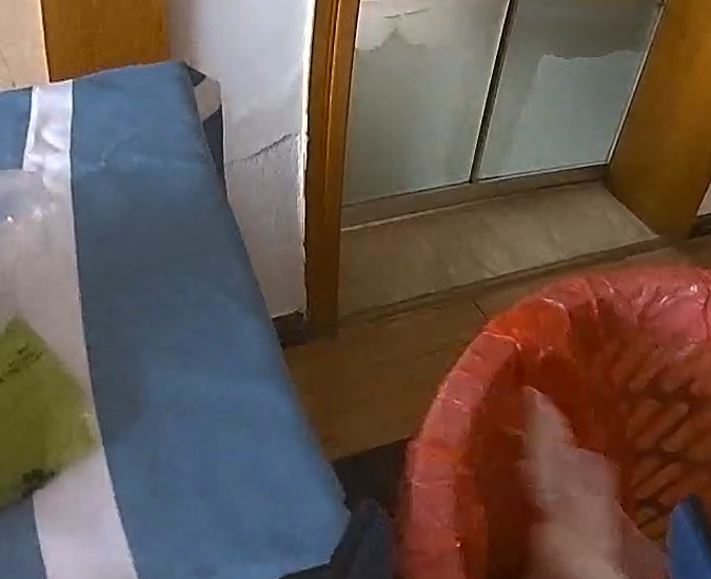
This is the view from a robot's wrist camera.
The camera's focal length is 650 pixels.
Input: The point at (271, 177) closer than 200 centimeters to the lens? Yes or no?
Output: Yes
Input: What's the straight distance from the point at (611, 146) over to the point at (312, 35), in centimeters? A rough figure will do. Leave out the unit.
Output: 112
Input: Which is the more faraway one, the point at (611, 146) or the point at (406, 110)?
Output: point at (611, 146)
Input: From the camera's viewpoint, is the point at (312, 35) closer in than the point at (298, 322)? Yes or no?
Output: Yes
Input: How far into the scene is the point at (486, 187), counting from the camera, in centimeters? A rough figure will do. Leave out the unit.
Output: 159
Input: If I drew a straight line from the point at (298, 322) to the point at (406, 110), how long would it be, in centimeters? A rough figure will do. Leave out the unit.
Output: 51
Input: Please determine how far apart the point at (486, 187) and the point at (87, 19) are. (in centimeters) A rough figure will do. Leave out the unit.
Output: 111
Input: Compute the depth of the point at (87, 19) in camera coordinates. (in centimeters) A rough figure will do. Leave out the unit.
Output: 70
